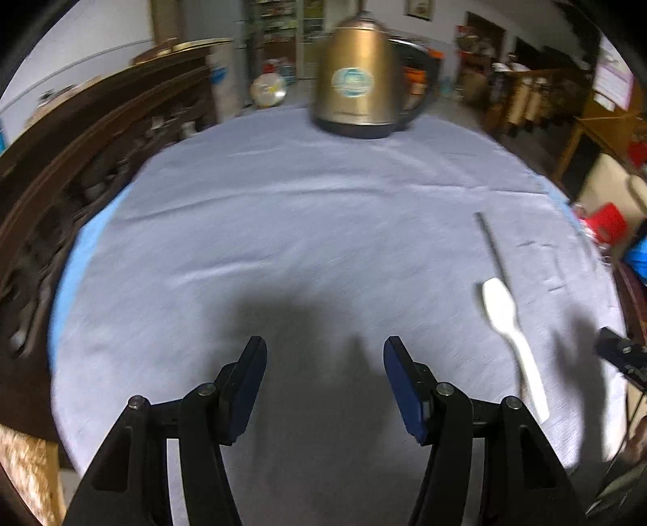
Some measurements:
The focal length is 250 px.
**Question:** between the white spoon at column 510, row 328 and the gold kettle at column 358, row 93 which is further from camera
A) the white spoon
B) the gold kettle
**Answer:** B

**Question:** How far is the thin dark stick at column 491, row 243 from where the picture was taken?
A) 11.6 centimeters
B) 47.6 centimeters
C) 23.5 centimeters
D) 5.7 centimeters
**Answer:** C

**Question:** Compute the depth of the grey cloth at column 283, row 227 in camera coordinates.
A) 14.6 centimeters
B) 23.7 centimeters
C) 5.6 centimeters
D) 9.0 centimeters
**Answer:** B

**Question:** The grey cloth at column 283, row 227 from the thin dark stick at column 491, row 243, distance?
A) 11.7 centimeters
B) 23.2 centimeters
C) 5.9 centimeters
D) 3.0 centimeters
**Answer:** B

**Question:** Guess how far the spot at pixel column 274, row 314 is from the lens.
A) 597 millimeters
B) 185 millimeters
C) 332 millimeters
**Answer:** B

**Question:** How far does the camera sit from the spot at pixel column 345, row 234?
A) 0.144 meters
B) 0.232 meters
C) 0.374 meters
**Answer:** B

